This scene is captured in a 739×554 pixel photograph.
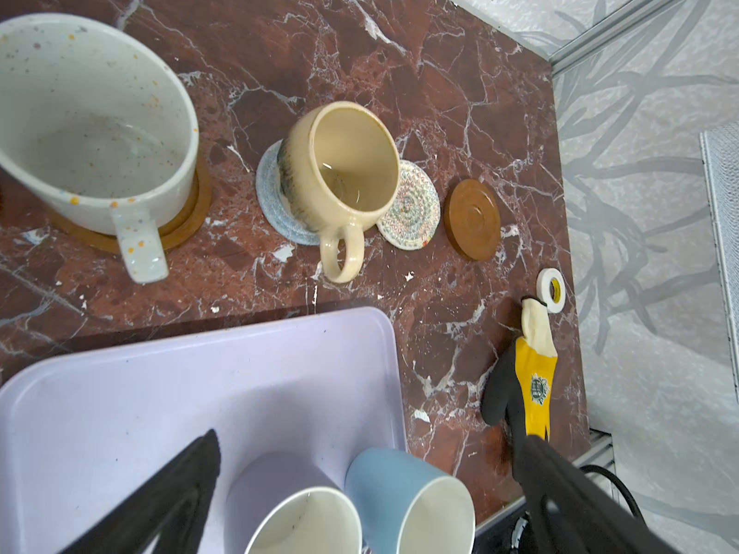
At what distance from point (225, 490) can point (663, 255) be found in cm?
72.8

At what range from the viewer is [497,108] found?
51.5 centimetres

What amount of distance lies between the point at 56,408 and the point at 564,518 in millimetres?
293

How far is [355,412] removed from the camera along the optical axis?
1.076 ft

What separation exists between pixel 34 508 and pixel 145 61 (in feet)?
0.885

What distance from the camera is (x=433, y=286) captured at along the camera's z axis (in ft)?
1.330

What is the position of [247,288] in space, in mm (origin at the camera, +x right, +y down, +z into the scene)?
(-111, 10, 285)

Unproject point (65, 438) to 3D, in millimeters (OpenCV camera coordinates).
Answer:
(-207, 103, 211)

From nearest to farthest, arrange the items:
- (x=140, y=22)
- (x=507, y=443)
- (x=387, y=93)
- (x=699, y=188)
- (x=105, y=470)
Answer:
1. (x=105, y=470)
2. (x=140, y=22)
3. (x=387, y=93)
4. (x=507, y=443)
5. (x=699, y=188)

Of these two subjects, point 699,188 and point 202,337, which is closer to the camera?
point 202,337

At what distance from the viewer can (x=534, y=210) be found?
54.8cm

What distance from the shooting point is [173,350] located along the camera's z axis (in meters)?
0.248

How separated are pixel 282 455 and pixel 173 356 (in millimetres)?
122

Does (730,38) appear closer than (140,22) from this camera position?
No

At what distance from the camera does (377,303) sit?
35.8 cm

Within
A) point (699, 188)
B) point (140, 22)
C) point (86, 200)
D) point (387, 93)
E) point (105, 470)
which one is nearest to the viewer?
point (86, 200)

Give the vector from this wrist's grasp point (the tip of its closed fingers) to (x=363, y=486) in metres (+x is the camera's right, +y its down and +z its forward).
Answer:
(-0.004, 0.126, 0.188)

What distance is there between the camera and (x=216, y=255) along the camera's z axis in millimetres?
273

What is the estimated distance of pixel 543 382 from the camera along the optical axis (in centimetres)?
46.7

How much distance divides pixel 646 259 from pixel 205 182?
713 mm

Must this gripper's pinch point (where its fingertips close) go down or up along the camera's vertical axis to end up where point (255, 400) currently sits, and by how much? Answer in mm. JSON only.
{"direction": "down", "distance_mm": 52}

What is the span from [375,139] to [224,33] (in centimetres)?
17.7

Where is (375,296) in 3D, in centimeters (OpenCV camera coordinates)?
(0.7, 2.1, 35.7)

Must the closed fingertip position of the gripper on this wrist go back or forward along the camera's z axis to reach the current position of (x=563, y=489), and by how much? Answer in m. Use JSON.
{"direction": "back", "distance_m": 0.021}

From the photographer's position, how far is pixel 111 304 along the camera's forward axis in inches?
9.14

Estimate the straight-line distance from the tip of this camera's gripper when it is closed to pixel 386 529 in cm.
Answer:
19.0

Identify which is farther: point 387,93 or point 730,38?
point 730,38
